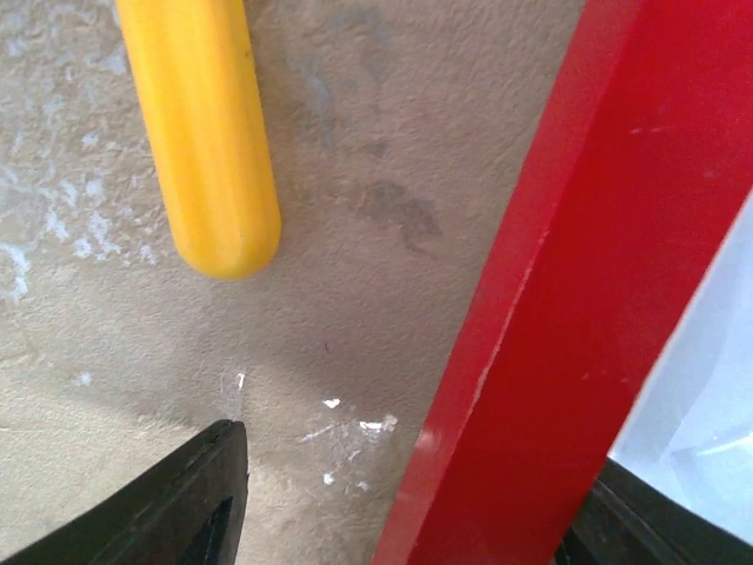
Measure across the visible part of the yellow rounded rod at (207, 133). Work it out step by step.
Real size ≈ 1.8 cm
Edges: (150, 145), (264, 122)
Size in pixels = √((264 − 150)² + (145 − 122)²) = 116 px
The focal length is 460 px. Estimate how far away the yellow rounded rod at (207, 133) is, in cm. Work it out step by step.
Depth = focal length × real size / size in pixels = 460 × 1.8 / 116 = 7.1 cm
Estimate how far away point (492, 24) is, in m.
0.078
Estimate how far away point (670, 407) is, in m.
0.096
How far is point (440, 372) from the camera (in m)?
0.096
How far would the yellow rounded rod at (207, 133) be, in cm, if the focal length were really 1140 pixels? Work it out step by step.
Depth = focal length × real size / size in pixels = 1140 × 1.8 / 116 = 17.7 cm
